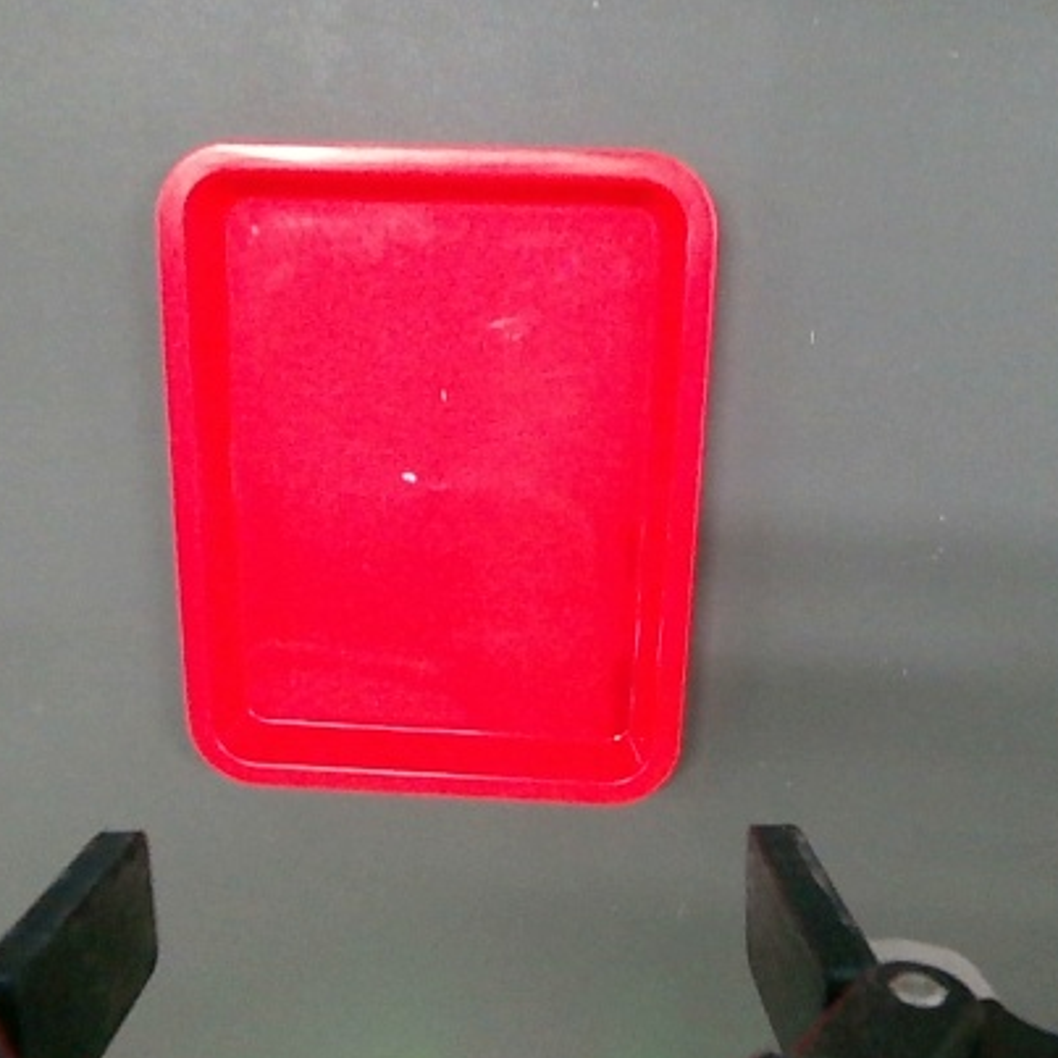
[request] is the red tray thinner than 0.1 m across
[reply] No.
